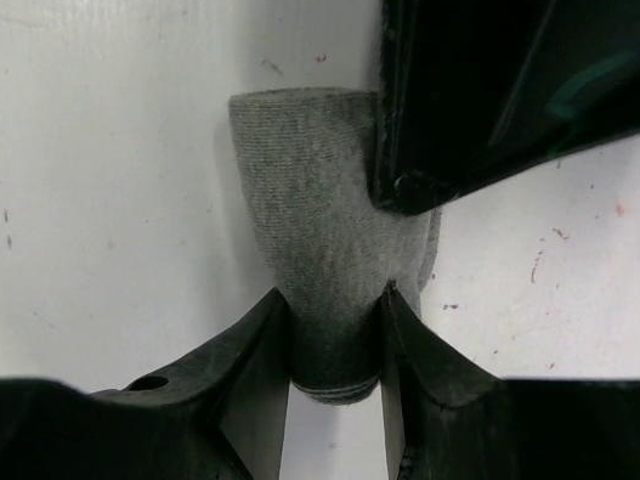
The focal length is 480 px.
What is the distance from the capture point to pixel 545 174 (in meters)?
0.171

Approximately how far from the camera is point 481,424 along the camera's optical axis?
35 millimetres

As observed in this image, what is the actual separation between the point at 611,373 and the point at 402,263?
151 millimetres

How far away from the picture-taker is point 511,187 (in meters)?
0.171

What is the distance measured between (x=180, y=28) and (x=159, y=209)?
53mm

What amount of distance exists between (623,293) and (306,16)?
173mm

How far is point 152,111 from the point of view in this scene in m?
0.141

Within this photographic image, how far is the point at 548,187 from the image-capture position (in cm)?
17.3

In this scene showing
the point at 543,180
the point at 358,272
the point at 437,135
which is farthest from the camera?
the point at 543,180

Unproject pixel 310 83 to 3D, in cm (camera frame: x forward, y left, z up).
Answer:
(14.6, 0.3, 4.8)

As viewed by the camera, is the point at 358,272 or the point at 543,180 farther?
the point at 543,180

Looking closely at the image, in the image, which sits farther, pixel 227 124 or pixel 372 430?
pixel 372 430

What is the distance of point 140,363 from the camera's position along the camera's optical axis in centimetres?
16.8

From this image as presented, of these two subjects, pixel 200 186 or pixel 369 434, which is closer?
pixel 200 186

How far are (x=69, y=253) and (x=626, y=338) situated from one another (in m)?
0.226

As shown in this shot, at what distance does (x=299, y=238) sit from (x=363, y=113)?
0.110 feet

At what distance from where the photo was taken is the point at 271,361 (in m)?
0.097

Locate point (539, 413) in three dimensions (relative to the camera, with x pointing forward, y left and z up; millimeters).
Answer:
(32, -15, -12)

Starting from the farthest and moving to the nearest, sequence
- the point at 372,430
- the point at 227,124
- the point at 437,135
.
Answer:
the point at 372,430 > the point at 227,124 > the point at 437,135

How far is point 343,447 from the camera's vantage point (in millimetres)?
198

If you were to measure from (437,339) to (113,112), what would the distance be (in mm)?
109

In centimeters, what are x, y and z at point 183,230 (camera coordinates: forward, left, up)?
(15.4, 4.3, 0.3)

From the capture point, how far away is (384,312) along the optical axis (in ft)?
0.388
